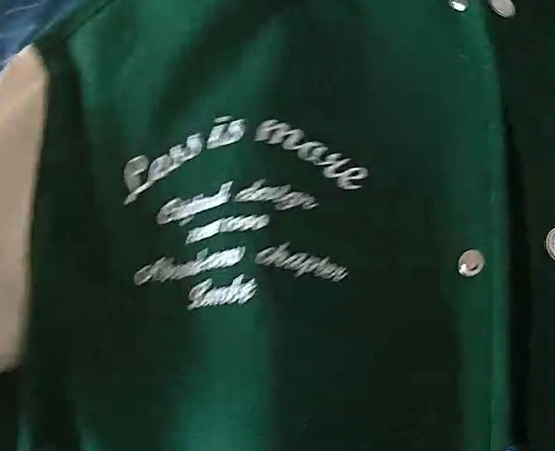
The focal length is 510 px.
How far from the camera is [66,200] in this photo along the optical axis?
242 millimetres

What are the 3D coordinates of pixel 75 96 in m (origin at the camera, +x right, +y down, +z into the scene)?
(-0.113, -0.075, 0.260)

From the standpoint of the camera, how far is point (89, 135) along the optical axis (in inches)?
9.84

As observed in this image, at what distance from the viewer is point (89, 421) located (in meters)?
0.203

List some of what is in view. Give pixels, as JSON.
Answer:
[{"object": "green jacket", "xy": [279, 382]}]

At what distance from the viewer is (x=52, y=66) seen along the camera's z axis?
0.267 m

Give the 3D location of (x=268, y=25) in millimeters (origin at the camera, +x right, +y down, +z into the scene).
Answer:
(-5, -97, 230)

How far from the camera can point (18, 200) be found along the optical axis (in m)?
0.240

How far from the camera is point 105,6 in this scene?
0.882ft

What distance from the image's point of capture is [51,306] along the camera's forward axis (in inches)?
8.93

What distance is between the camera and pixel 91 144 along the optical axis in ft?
0.814
